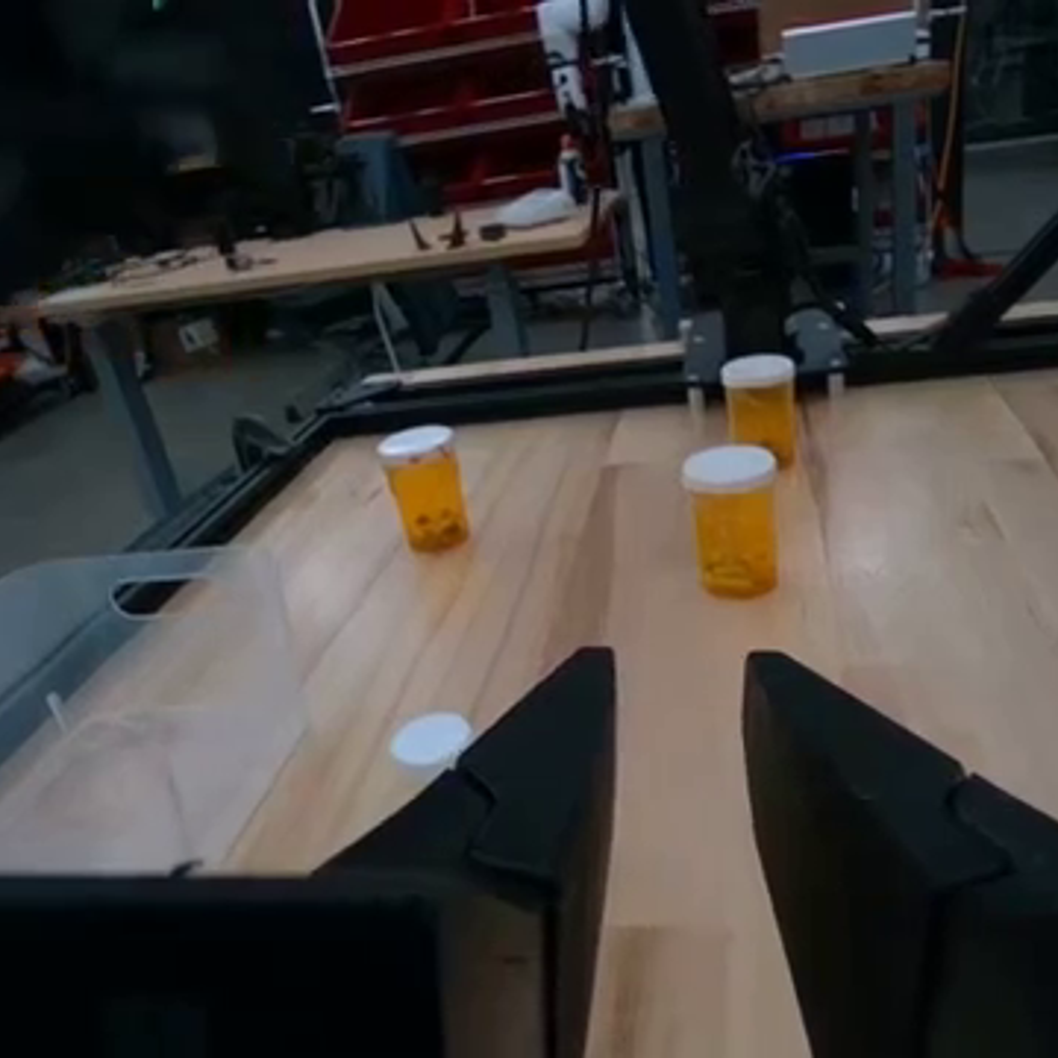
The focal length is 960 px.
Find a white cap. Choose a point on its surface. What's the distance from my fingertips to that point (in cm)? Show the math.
Where the fingertips would meet: pixel (697, 705), depth ≈ 11.0 cm
White cap: pixel (736, 468), depth ≈ 45.9 cm
Forward = object depth - fingertip depth = 45.9 - 11.0 = 34.9 cm
Right of the fingertips ≈ 5.1 cm
Down from the fingertips ≈ -5.3 cm
Total distance = √(forward² + right² + down²) = √(34.9² + 5.1² + (-5.3)²) = 35.7 cm
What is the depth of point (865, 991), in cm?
7.2
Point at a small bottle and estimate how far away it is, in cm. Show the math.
Pixel: (415, 454)
Opposite edges: (413, 431), (437, 549)
Apparent size = √((437 - 413)² + (549 - 431)²) = 120 px
Real size ≈ 7.2 cm
Depth = focal length × real size / apparent size = 960 × 7.2 / 120 = 57.6 cm
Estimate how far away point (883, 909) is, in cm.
6.8
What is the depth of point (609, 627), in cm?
47.1
